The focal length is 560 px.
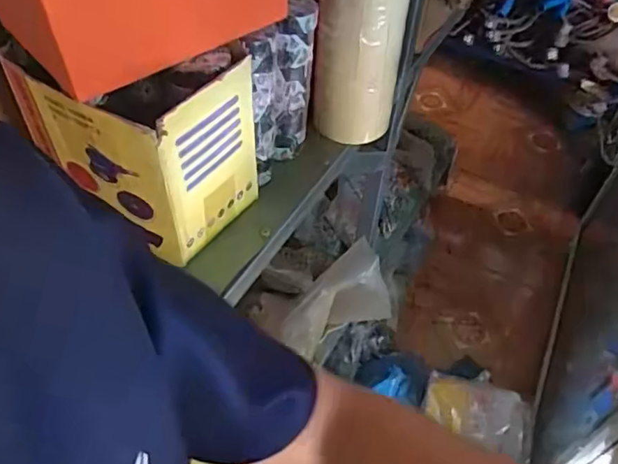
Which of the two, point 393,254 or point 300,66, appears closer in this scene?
point 300,66

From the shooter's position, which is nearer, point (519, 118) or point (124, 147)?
point (124, 147)

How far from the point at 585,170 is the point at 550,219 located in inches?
7.74

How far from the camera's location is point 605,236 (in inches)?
67.16

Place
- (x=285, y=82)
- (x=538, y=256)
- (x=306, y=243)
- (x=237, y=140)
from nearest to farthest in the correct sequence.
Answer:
1. (x=237, y=140)
2. (x=285, y=82)
3. (x=306, y=243)
4. (x=538, y=256)

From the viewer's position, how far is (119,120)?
424 mm

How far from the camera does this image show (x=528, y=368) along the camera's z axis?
1312 millimetres

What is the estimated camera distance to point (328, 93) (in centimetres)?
66.0

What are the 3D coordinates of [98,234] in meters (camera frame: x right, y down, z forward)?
(-0.089, 0.001, 0.237)

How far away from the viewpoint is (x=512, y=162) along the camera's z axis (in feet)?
6.138

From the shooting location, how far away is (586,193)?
182.3 cm

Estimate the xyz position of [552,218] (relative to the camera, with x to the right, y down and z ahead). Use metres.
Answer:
(0.827, -0.048, 1.884)

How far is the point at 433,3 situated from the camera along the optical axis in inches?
31.18

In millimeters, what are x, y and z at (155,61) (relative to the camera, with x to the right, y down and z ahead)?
(-132, -147, 478)

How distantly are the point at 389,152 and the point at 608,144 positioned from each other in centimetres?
110.9

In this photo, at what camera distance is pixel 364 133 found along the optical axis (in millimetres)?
655

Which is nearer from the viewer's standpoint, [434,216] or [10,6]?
[10,6]

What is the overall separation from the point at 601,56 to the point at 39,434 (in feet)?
6.223

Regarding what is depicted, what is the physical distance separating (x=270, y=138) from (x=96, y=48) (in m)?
0.193

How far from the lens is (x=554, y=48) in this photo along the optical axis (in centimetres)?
176.7

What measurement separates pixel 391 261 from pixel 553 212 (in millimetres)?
799

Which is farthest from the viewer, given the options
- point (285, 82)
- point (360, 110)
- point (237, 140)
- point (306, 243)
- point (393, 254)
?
point (393, 254)

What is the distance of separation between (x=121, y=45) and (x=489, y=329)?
1.141m
